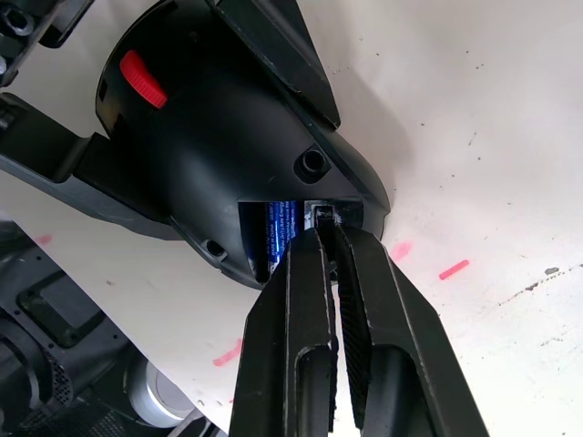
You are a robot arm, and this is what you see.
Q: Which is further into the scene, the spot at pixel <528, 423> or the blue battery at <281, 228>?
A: spot at pixel <528, 423>
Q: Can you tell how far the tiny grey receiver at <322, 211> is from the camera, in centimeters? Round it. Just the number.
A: 11
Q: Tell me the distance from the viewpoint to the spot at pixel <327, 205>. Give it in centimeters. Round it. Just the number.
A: 11
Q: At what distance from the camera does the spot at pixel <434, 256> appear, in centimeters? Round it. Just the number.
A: 13
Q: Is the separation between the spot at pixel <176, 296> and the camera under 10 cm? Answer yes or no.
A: No
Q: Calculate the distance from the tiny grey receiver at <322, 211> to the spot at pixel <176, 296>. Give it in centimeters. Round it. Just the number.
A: 8
